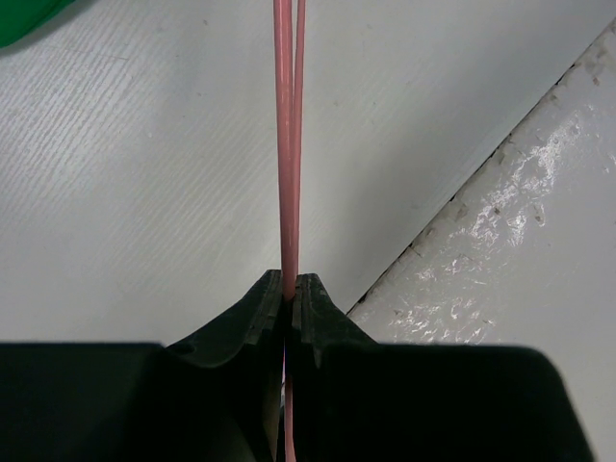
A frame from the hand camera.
In this picture, how far from the camera is point (387, 31)?
A) 75.6 centimetres
B) 12.6 centimetres
C) 41.5 centimetres
D) 22.8 centimetres
D)
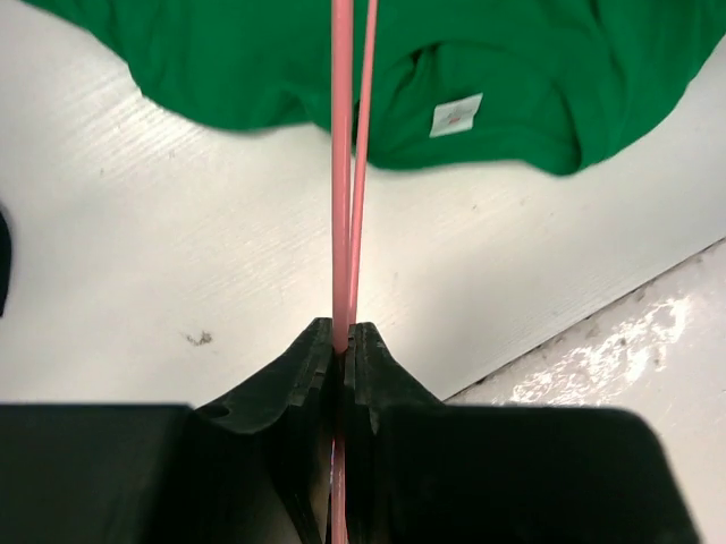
In this picture, how far from the camera is point (693, 183)?
A) 15.6 centimetres
B) 68.9 centimetres
C) 32.8 centimetres
C)
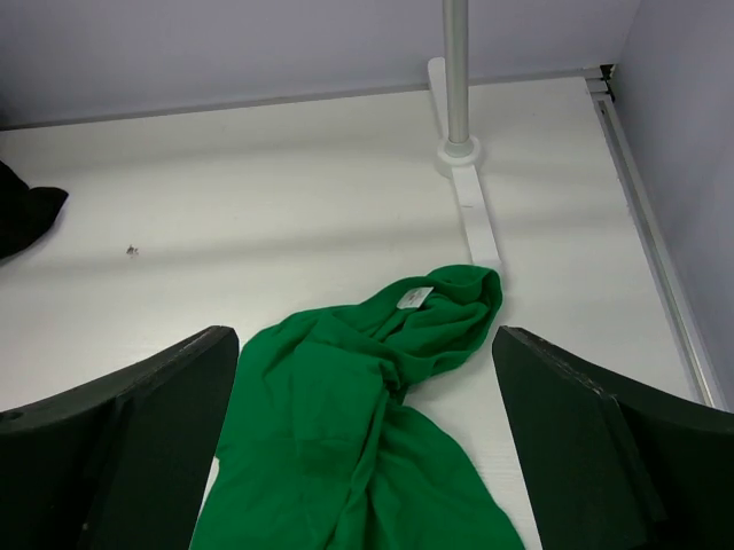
In this picture, how far from the camera is point (393, 288)?
A) 47.0 centimetres
B) 86.3 centimetres
C) 25.6 centimetres
A)
